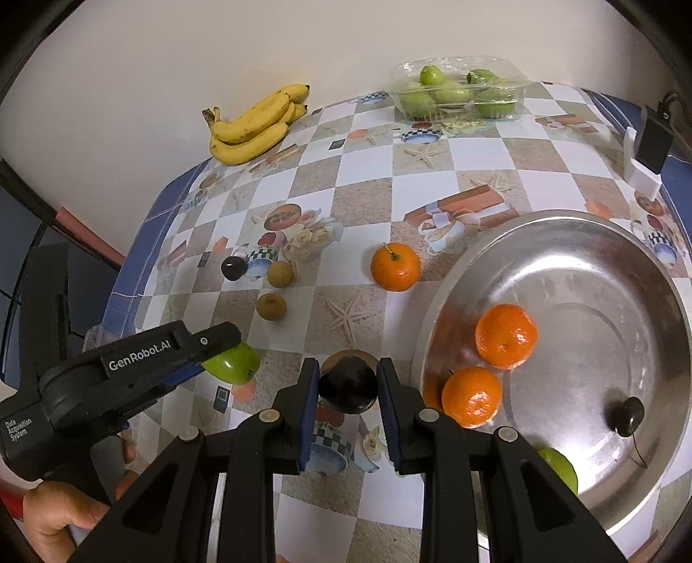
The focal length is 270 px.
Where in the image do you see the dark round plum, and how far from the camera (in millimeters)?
(347, 384), 112 millimeters

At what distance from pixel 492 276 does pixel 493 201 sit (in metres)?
0.085

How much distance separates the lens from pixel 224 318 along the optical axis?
0.270 m

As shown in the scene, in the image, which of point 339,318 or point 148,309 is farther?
point 148,309

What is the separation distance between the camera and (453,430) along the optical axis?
6.7 centimetres

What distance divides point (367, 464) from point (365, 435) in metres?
0.022

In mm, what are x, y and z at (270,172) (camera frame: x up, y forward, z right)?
(188, 356, -111)

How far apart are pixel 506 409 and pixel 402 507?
9.7 centimetres

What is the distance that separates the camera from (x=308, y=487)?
0.164 m

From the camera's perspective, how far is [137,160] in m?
0.533

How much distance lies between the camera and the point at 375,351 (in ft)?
0.635

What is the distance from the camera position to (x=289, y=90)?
0.357 m

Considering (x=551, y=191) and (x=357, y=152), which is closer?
(x=551, y=191)

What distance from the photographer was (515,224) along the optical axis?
0.152 metres

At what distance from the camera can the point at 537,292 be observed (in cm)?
15.7

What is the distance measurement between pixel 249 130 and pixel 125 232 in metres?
1.022

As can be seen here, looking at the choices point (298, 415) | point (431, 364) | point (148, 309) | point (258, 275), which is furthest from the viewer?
point (148, 309)

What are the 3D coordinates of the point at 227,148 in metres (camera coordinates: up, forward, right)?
(0.280, 0.406, -0.220)

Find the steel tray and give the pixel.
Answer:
[649,269]
